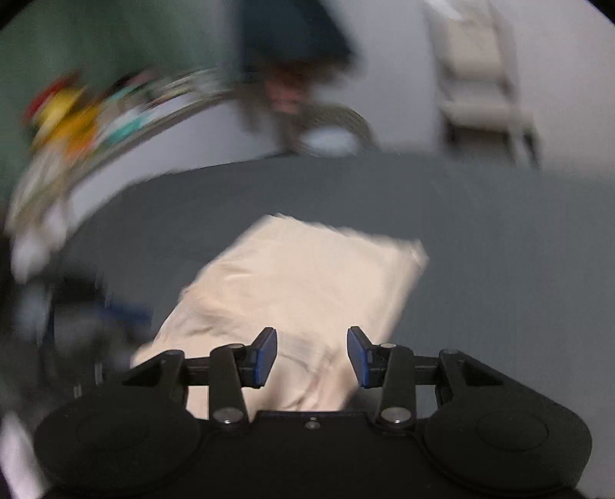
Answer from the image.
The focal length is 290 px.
I wonder if pixel (165, 281) is further away from the camera than pixel (326, 120).
(a) No (b) Yes
(a) No
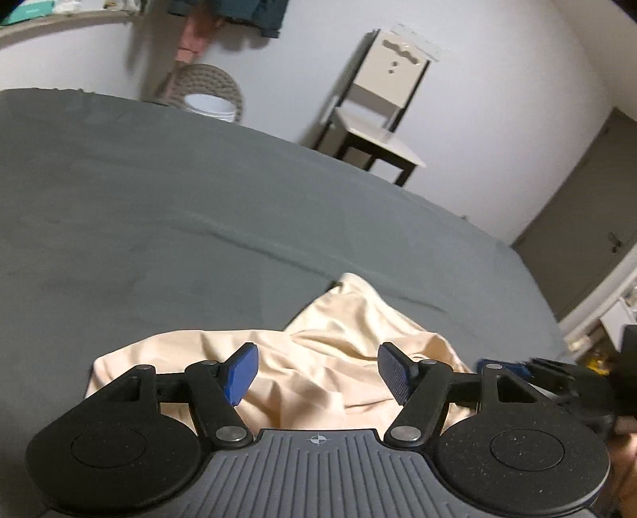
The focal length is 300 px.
I wonder if pixel (532, 158) is further away from the camera than pixel (167, 341).
(a) Yes (b) No
(a) Yes
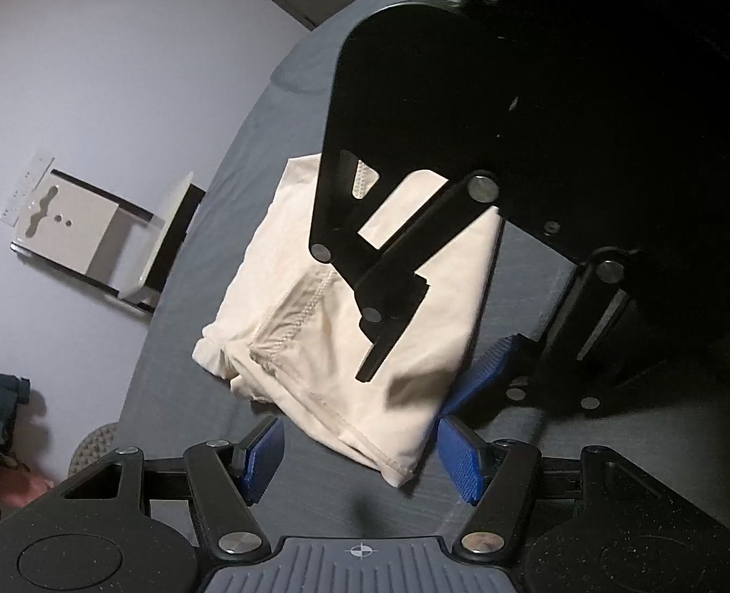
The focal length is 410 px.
I wonder if pixel (71, 84) is further away from the camera than pixel (57, 566).
(a) Yes (b) No
(a) Yes
